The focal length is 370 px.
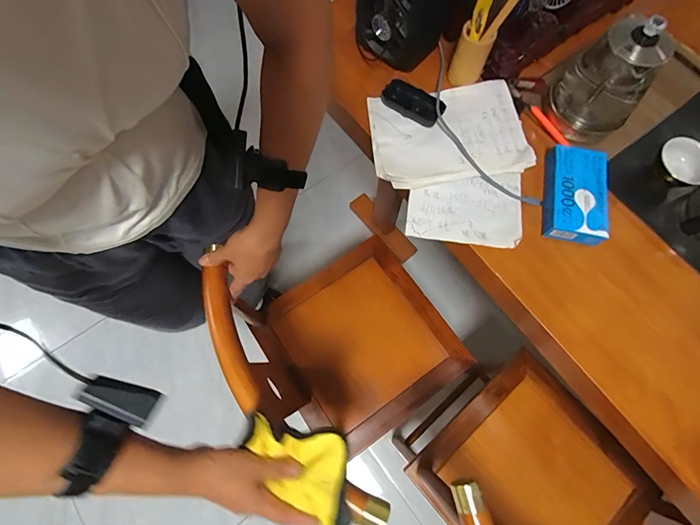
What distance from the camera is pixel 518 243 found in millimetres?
582

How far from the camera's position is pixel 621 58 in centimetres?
52.6

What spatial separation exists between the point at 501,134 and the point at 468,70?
0.123 meters

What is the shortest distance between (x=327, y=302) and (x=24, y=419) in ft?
2.040

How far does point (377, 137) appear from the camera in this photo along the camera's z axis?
652 mm

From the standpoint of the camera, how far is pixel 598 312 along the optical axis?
0.568m

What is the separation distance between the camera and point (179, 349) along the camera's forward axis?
3.985ft

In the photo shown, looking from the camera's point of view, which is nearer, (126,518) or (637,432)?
(637,432)

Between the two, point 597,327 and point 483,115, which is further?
point 483,115

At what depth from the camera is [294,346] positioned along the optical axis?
84.7cm

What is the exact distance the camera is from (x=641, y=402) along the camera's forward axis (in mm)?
534

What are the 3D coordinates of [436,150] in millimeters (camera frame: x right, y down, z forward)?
(148, -192, 629)

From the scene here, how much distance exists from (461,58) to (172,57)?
52.2 centimetres

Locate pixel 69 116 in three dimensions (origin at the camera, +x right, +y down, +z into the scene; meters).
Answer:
(-0.194, -0.100, 0.253)

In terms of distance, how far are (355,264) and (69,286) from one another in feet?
1.883

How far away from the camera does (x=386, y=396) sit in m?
0.816

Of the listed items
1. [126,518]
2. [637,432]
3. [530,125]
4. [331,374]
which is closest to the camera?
[637,432]

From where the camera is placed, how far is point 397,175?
60.4 cm

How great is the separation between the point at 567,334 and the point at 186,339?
112.4cm

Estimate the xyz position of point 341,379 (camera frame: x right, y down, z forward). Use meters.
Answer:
(-0.018, 0.264, 0.824)

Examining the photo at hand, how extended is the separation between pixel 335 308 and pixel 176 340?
656 mm

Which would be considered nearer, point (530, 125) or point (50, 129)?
point (50, 129)

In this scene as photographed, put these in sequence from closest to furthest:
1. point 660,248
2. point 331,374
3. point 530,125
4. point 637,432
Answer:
point 637,432 < point 660,248 < point 530,125 < point 331,374
